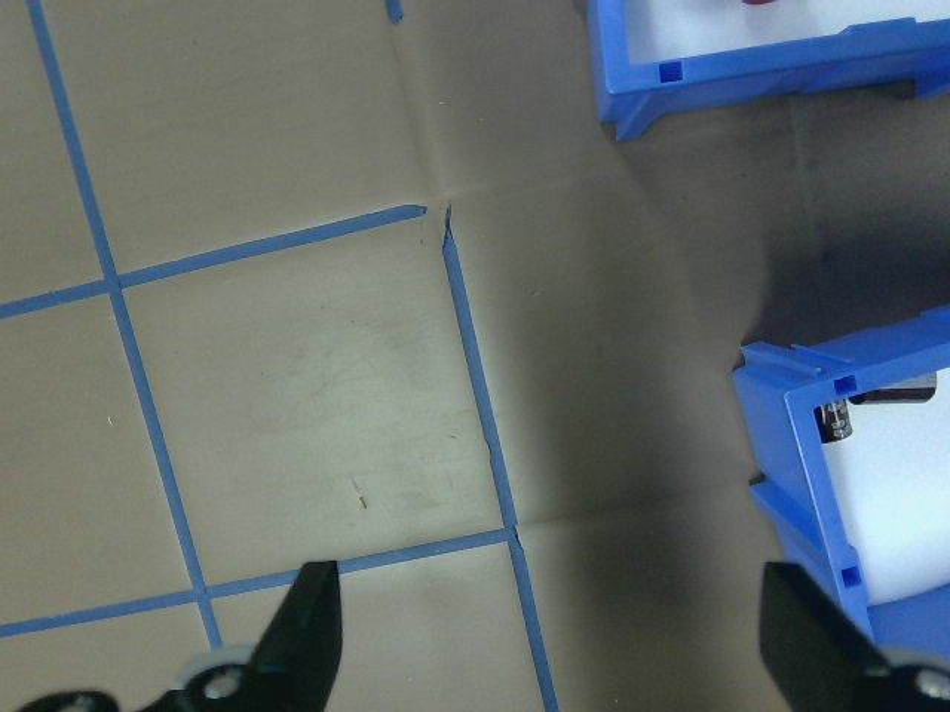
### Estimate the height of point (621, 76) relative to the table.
Around 137 mm

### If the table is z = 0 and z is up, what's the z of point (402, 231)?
Around 0 mm

